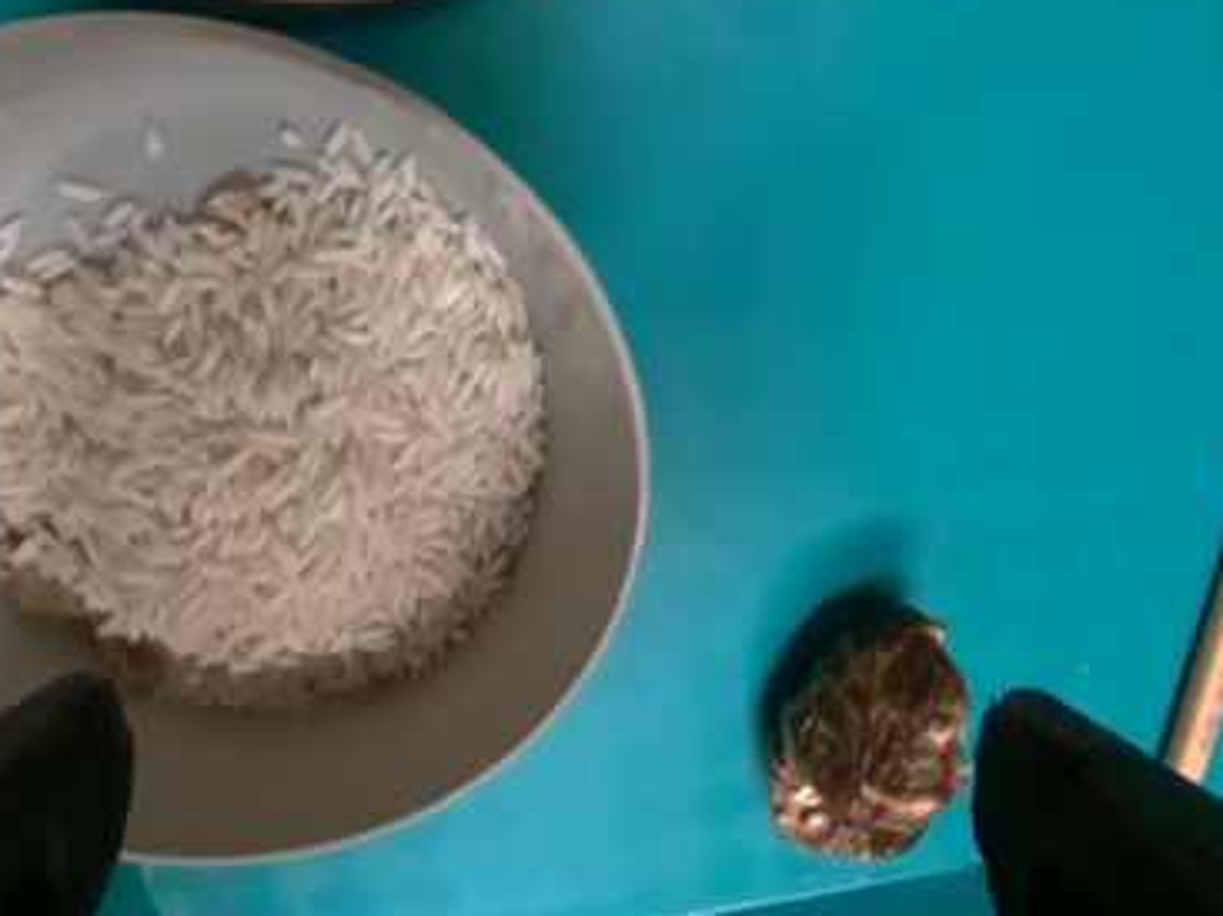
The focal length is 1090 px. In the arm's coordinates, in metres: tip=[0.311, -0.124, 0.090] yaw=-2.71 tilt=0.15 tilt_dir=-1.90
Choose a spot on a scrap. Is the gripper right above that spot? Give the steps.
Scrap: at (873, 733)
Going straight down, the gripper lands at: (499, 386)
Offset right in the image: about 0.065 m
Offset up in the image: about -0.064 m
Image right, in the arm's axes = (cos(yaw), sin(yaw)) = (cos(-2.71), sin(-2.71)) = (-0.908, -0.418)
Image up, in the arm's axes = (-sin(yaw), cos(yaw)) = (0.418, -0.908)
Move = offset right * image right + offset up * image up = 0.065 * (-0.908, -0.418) + (-0.064) * (0.418, -0.908) = (-0.086, 0.031) m
Goal = tip + move = (0.311, -0.124) + (-0.086, 0.031) = (0.225, -0.093) m
Length of the move = sqrt((-0.086)^2 + 0.031^2) = 0.091 m
Lined up (within 0.02 m)? 0.091 >= 0.02, so no
